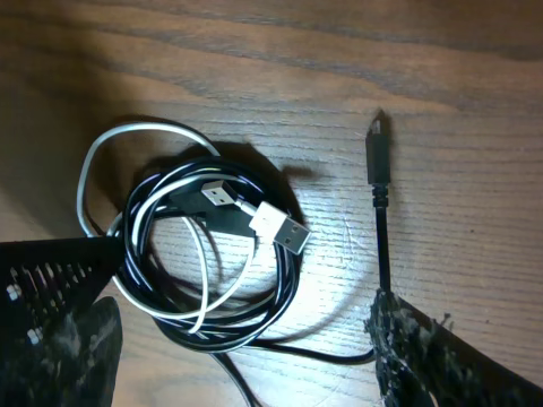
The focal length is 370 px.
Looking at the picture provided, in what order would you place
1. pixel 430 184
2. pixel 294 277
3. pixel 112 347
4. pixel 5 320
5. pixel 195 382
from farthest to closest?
pixel 195 382
pixel 294 277
pixel 430 184
pixel 5 320
pixel 112 347

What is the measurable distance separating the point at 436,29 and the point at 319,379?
0.646 feet

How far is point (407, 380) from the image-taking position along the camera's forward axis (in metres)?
0.09

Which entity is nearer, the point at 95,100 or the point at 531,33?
the point at 531,33

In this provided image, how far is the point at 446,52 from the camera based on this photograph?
5.76 inches

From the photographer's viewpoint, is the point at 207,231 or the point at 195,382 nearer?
the point at 207,231

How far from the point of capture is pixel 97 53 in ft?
0.56

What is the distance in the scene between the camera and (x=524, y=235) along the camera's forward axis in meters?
0.17

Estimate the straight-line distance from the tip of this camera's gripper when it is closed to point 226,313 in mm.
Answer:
128

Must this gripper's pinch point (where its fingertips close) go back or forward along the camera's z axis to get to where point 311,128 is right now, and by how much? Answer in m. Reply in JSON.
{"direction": "forward", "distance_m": 0.073}

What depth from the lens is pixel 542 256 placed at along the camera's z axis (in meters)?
0.17

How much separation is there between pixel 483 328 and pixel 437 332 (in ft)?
0.46

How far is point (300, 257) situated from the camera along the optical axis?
0.19 metres

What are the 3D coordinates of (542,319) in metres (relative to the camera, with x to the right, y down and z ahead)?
(0.128, 0.055, 0.185)

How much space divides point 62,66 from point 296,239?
14.6cm

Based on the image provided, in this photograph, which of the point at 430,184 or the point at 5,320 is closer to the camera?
the point at 5,320

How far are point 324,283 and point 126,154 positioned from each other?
0.13m

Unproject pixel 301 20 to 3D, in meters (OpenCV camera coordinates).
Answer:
(0.012, -0.074, 0.150)

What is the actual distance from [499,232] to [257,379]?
166 mm

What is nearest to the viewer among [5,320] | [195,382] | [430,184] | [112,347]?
[112,347]

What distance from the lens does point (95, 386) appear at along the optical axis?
8.4 cm

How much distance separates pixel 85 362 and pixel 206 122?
0.12 m

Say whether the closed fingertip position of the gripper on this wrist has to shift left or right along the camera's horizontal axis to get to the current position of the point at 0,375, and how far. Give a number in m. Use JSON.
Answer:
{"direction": "left", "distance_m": 0.036}

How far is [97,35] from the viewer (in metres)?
0.17

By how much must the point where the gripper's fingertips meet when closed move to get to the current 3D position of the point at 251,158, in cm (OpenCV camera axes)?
(-0.1, -5.6, 8.4)

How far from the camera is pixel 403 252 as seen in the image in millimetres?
184

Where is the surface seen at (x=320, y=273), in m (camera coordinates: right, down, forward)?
(0.026, 0.037, 0.198)
